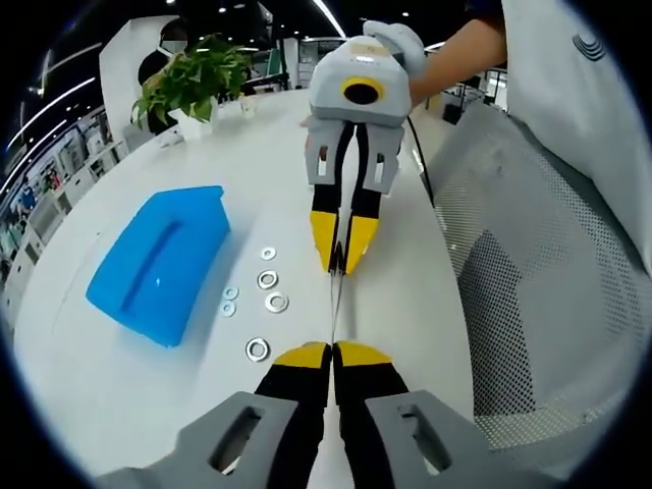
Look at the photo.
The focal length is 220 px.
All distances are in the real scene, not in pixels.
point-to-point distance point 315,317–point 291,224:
11.5cm
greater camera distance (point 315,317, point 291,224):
point 291,224
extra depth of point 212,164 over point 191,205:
15.5cm
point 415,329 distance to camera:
15.4cm
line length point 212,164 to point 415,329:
44.5cm
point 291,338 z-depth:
15.1cm
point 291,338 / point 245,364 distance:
4.2cm
